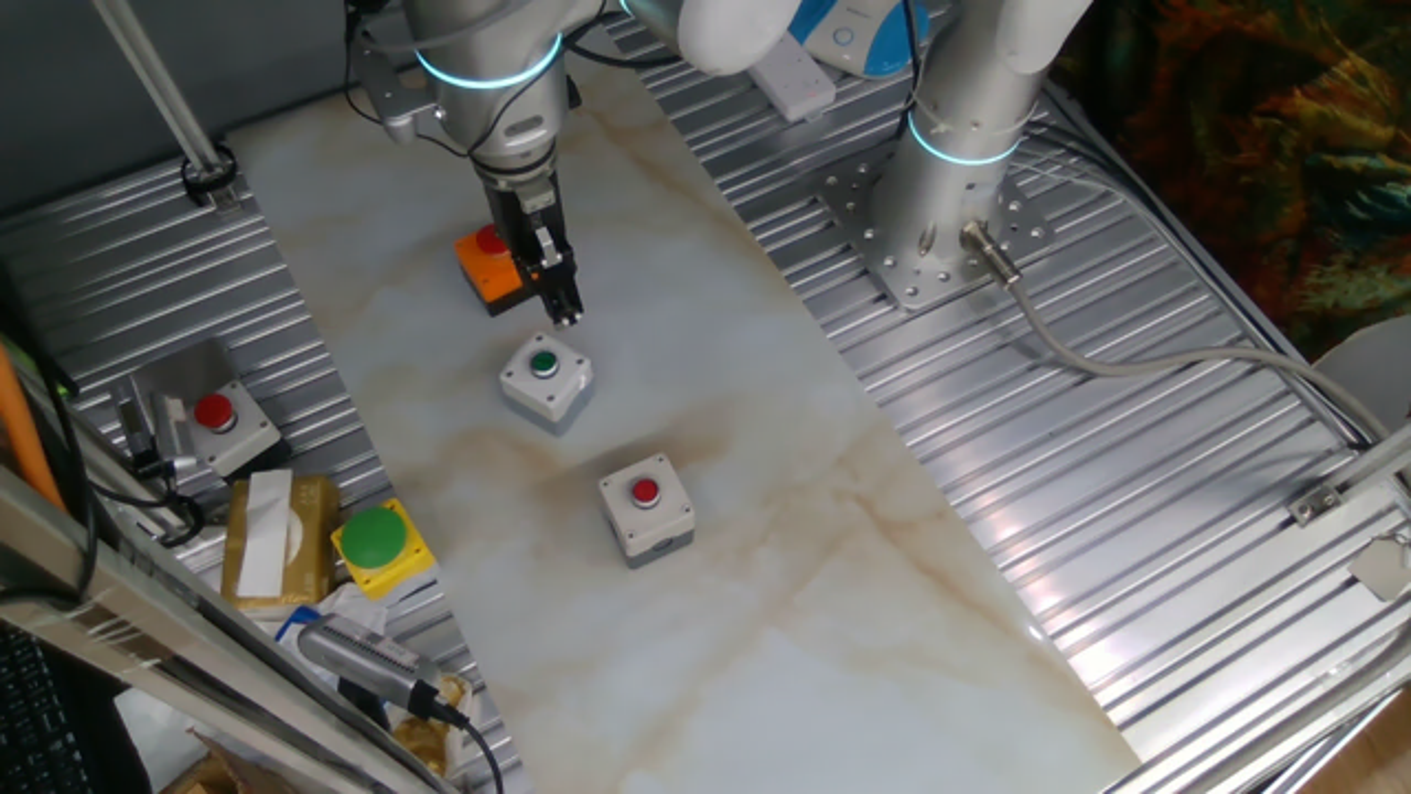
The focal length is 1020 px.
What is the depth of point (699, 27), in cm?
61.6
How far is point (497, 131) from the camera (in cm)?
71.9
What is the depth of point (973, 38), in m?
0.953
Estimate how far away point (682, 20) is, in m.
0.620
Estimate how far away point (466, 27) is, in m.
0.634
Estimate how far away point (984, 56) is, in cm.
95.8
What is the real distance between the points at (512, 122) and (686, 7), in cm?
16.6
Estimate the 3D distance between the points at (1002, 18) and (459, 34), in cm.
50.5
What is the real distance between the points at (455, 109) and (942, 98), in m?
0.531
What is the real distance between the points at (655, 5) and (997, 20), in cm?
41.5
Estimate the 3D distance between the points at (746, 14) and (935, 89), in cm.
46.2
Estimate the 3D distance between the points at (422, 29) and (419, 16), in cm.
1.1
